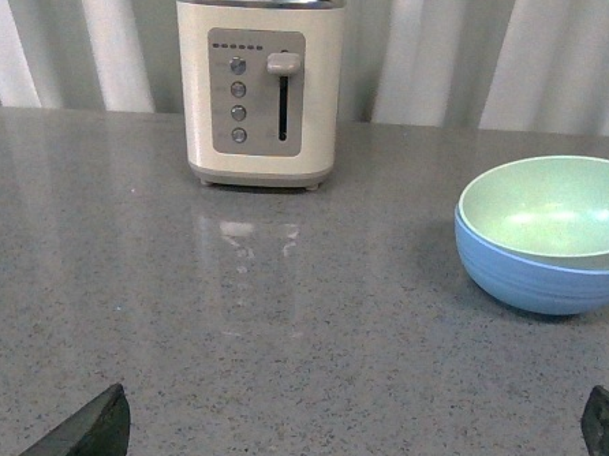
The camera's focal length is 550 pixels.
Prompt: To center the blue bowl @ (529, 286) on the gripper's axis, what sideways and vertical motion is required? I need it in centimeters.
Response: 13.9 centimeters right; 10.3 centimeters down

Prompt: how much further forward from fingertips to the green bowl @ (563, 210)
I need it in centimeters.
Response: approximately 32.9 centimeters

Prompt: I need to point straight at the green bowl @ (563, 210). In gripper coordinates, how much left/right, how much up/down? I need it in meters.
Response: 0.202 meters right; 0.092 meters down

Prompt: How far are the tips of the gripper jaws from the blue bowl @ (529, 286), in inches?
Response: approximately 11.3 inches

